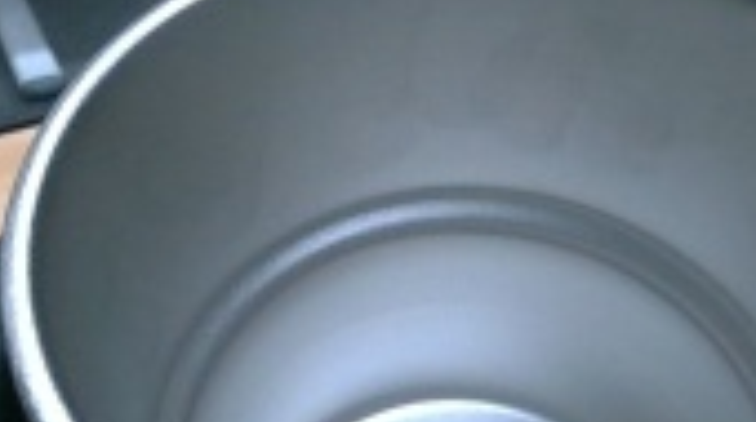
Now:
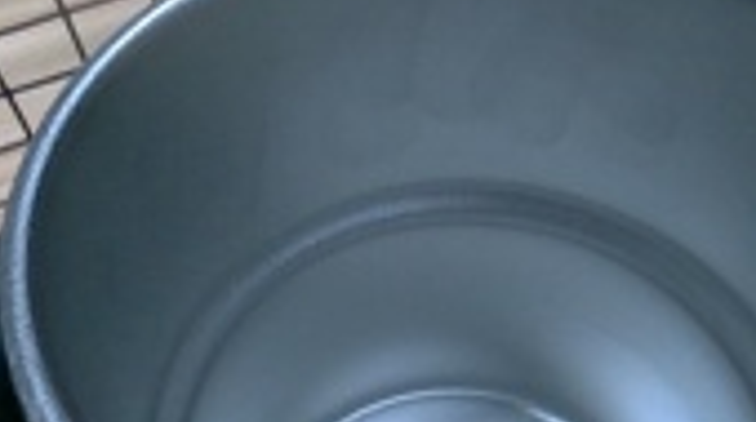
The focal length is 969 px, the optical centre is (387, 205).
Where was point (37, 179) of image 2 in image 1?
on the gripper
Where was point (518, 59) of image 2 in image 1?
moved
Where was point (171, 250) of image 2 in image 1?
on the gripper
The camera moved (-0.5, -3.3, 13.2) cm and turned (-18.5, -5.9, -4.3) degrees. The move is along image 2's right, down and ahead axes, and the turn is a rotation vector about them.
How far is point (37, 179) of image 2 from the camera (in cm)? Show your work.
In image 1: it moves with the camera, so can't triangulate
Estimated depth ≈ 6.9 cm
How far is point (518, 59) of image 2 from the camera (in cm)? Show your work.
In image 1: it moved, so can't triangulate
Estimated depth ≈ 9.7 cm
